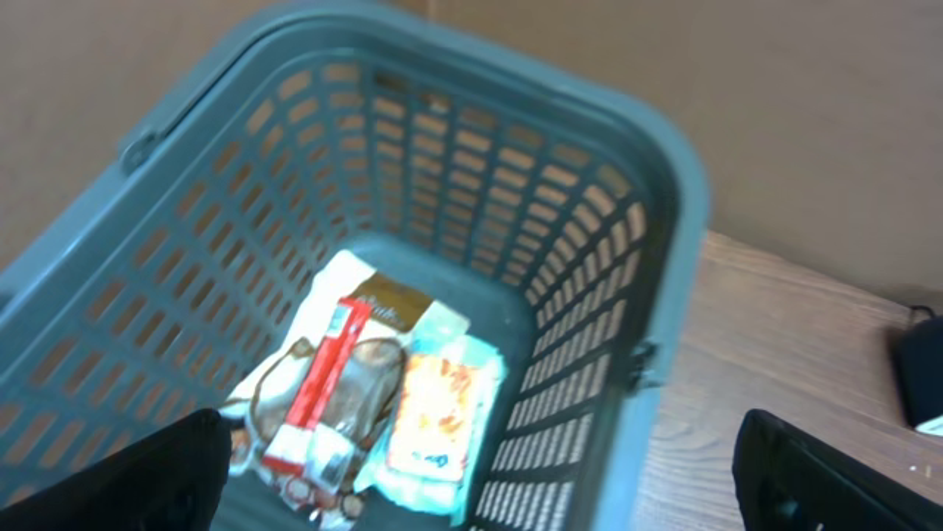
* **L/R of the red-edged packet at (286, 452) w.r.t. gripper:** Left.
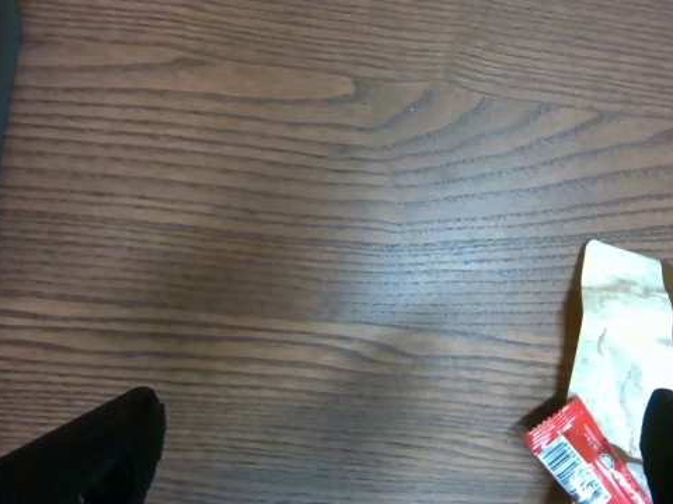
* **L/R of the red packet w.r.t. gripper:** Right.
